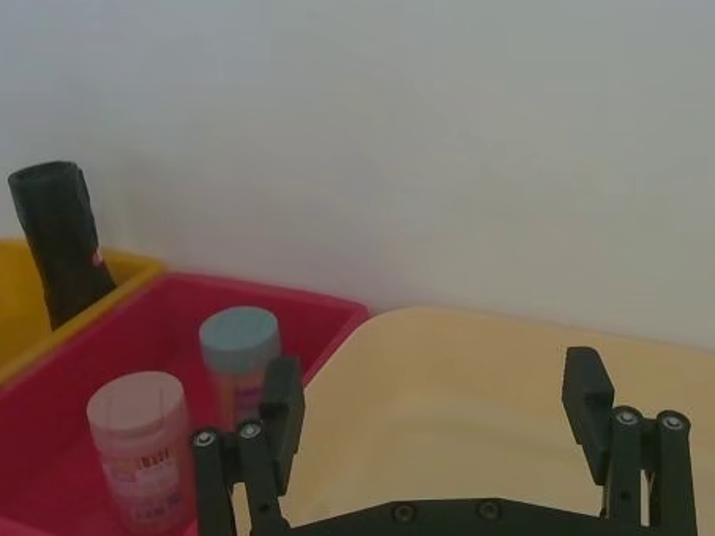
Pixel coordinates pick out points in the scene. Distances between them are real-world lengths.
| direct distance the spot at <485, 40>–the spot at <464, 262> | 14.9 centimeters. |
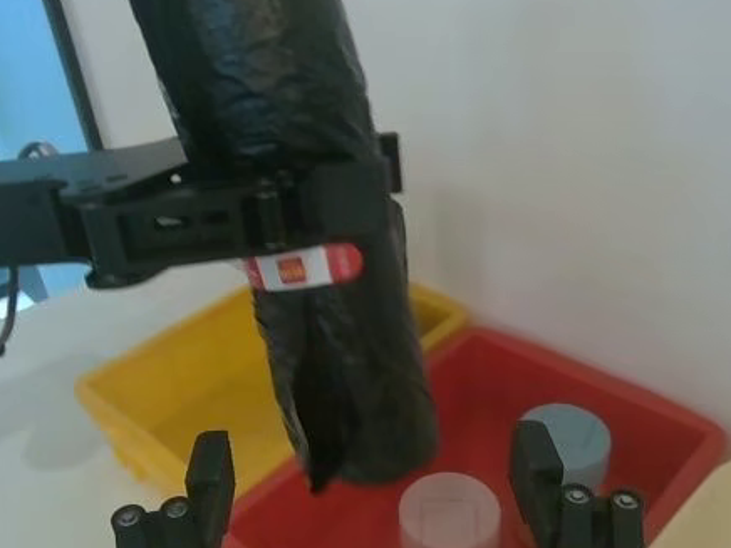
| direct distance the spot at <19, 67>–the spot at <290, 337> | 124.2 centimeters. |
